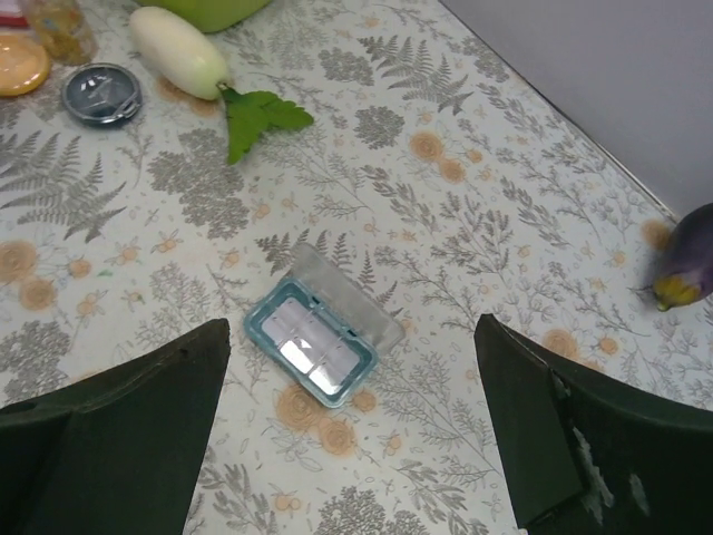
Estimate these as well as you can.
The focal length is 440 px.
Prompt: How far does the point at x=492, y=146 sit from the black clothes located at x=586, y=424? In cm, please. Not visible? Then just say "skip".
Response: skip

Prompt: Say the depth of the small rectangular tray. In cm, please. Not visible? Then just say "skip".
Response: about 40.1cm

